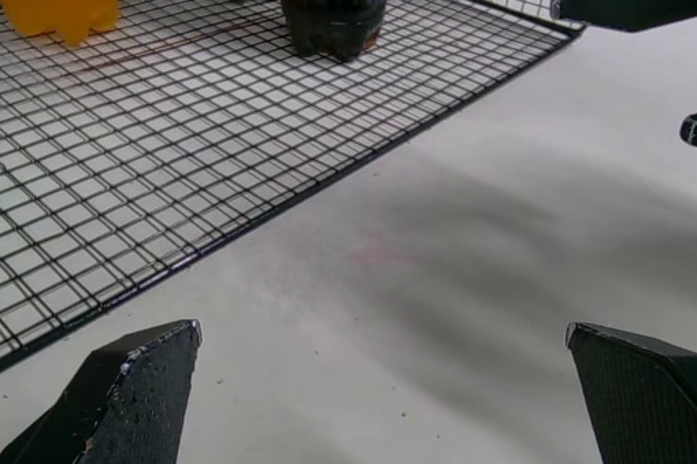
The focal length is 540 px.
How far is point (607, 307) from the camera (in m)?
0.187
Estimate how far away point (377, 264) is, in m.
0.195
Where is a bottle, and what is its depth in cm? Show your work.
Location: (70, 2)
Edges: (2, 6), (118, 6)
Size in the image = 118 − 2 = 116 px
True size ≈ 6.1 cm
Depth = focal length × true size ÷ size in the image = 540 × 6.1 ÷ 116 = 28.4 cm
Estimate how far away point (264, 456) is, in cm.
13.9
